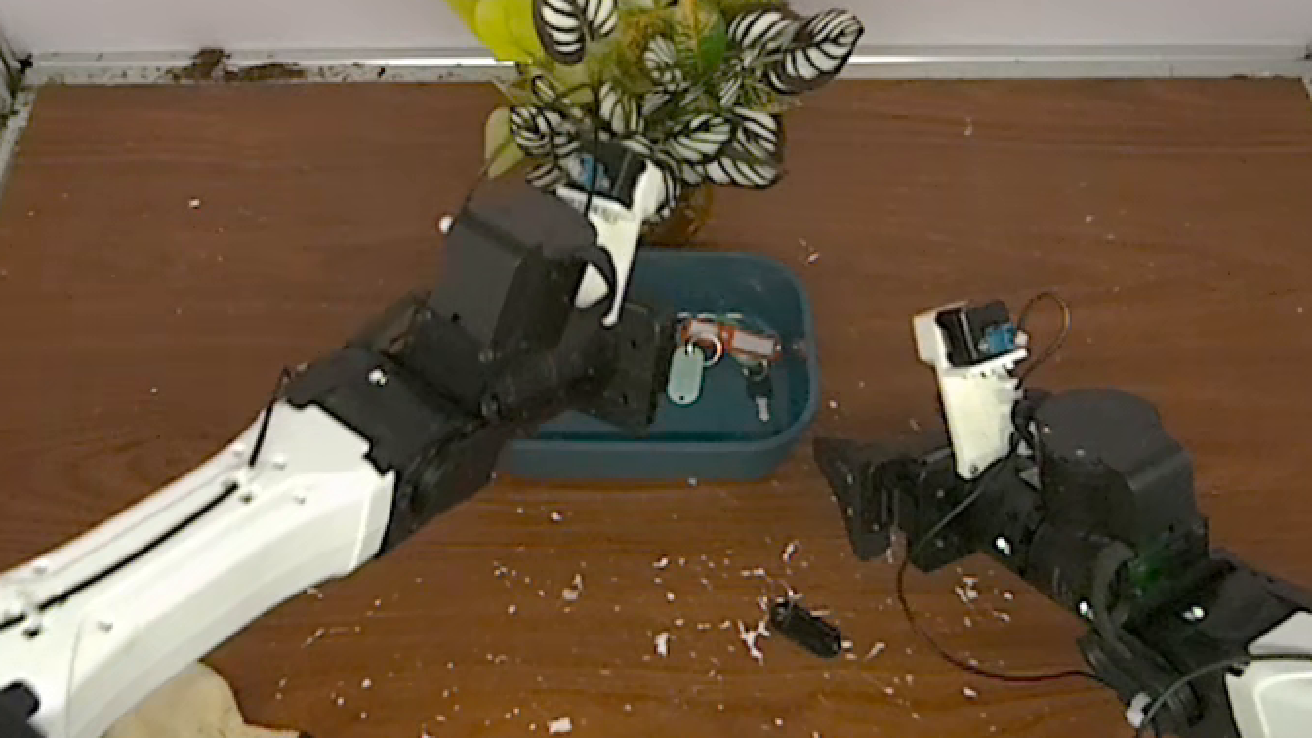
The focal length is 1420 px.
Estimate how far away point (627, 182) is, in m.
0.742
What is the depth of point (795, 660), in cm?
90.3
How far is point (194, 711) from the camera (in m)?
0.879
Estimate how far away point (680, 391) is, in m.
1.027
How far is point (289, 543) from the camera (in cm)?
54.7
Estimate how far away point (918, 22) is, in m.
1.237
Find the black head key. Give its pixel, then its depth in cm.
(797, 623), 90.9 cm
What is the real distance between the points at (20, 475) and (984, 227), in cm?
75.6
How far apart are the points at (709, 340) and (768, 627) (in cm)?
21.8
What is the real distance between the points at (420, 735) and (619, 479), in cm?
21.6
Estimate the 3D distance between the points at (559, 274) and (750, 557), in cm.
38.7
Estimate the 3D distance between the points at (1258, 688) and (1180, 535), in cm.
8.3
